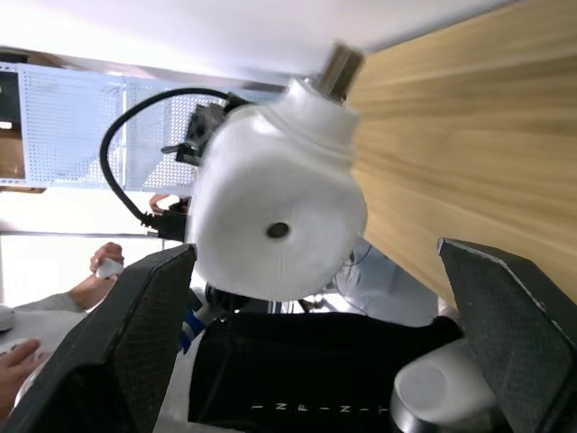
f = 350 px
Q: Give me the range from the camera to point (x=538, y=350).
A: 63 mm
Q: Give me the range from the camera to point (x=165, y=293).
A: 80 mm
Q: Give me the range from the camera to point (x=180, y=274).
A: 91 mm
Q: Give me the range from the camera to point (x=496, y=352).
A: 75 mm
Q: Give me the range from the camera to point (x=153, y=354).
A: 74 mm
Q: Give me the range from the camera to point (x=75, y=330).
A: 65 mm
